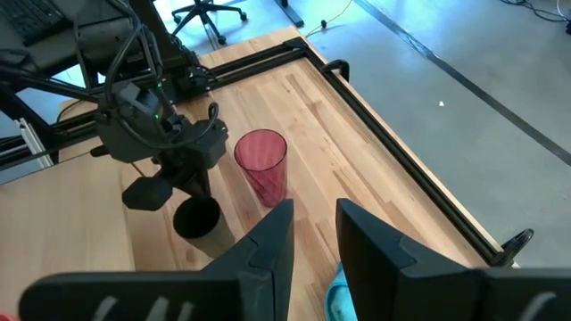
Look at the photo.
What lateral offset do the fingertips have to make up to be aligned with the red-pink cup near (260, 151)?
a: left 7 centimeters
b: right 7 centimeters
Answer: a
How far must the end effector move forward until its tips are level with the red-pink cup near (260, 151)?
a: 60 centimeters
b: 42 centimeters
Answer: b
How far is the light blue cloth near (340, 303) from where the fingertips are?
a: 81 centimeters
b: 164 centimeters
c: 40 centimeters
Answer: c
